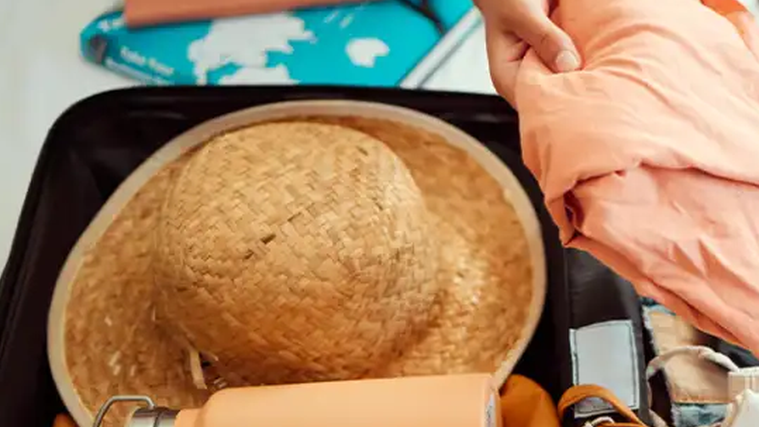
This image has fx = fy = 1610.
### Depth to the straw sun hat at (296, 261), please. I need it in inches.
41.1 in

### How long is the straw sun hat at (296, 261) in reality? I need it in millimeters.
337 mm

